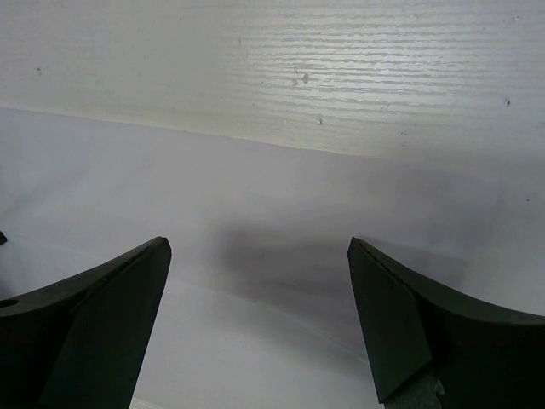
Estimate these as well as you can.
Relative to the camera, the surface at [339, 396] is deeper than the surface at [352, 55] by 4.4 centimetres.
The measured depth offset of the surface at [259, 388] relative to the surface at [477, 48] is 8.1 centimetres.
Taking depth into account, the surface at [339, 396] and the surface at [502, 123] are 17.2 centimetres apart.
